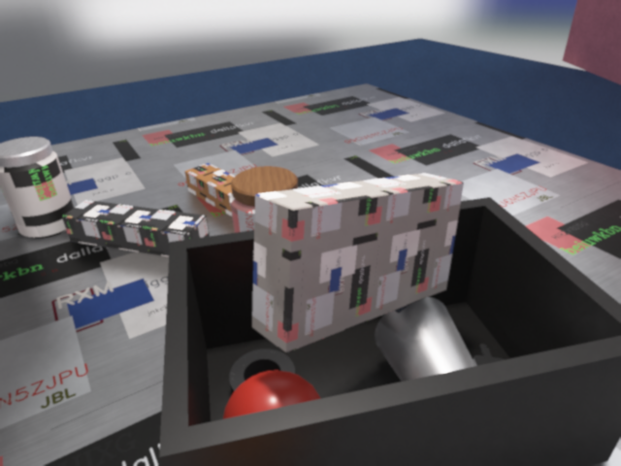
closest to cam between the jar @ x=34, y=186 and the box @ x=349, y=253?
I'd say the box.
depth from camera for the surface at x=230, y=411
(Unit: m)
Depth: 0.317 meters.
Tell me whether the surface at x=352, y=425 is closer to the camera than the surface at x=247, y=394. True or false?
True.
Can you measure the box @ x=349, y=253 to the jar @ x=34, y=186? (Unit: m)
approx 0.482 meters
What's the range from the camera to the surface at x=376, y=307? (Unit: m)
It's about 0.333 meters away.
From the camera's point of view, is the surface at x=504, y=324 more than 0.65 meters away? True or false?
False.
